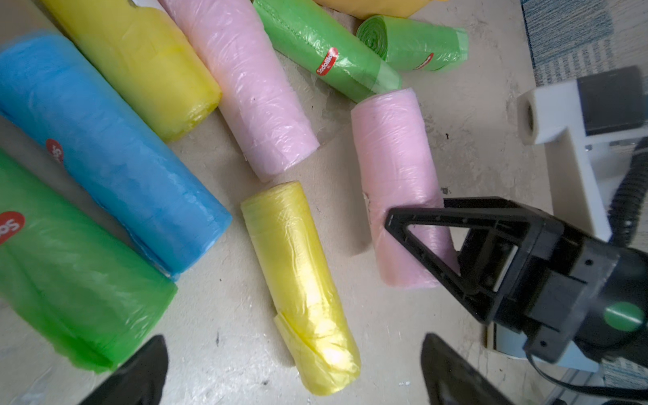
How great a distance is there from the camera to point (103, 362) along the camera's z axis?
10.8 centimetres

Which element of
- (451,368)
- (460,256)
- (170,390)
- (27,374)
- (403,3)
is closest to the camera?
(451,368)

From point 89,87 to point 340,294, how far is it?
21.3cm

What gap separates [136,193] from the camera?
0.393 ft

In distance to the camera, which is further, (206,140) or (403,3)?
(403,3)

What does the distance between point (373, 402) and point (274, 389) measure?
10.2cm

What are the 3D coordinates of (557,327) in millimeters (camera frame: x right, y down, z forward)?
(121, 61, 158)

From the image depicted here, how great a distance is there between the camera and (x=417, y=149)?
0.676 ft

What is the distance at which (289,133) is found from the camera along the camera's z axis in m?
0.173

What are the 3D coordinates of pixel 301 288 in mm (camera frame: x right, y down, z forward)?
(-15, 50, 173)

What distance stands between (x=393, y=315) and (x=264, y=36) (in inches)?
9.80

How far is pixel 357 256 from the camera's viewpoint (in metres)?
0.251

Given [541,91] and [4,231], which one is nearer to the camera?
[4,231]

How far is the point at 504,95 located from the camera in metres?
0.462

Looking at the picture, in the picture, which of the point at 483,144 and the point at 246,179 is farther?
the point at 483,144

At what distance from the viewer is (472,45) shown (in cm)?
42.2

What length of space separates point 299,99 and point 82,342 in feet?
0.663

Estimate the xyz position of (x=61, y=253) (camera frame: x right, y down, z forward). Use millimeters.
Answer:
(-109, 20, 103)

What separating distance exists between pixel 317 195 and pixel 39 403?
199 millimetres

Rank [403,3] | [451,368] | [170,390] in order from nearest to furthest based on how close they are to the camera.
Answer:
[451,368] < [170,390] < [403,3]

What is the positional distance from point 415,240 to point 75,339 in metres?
0.192

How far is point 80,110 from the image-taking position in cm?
10.9

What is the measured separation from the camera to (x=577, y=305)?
0.155m
